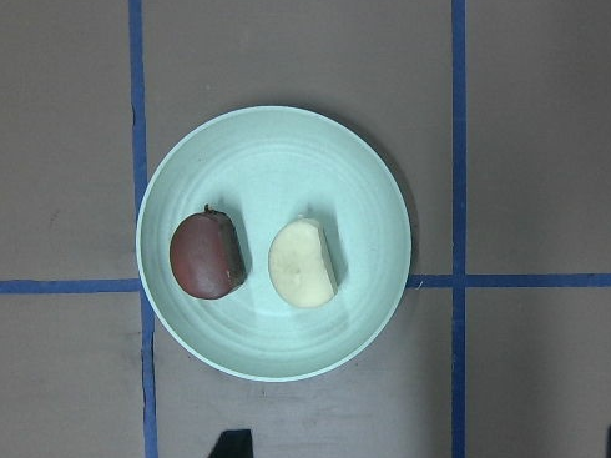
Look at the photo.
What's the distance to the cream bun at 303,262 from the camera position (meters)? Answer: About 0.402 m
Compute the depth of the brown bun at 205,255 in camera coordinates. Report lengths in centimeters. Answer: About 40.4 cm
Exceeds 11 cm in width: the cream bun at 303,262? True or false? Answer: False
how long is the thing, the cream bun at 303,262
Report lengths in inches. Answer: About 2.4 in
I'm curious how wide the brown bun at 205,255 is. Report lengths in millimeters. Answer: About 50 mm
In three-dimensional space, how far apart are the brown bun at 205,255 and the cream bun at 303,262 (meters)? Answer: About 0.069 m
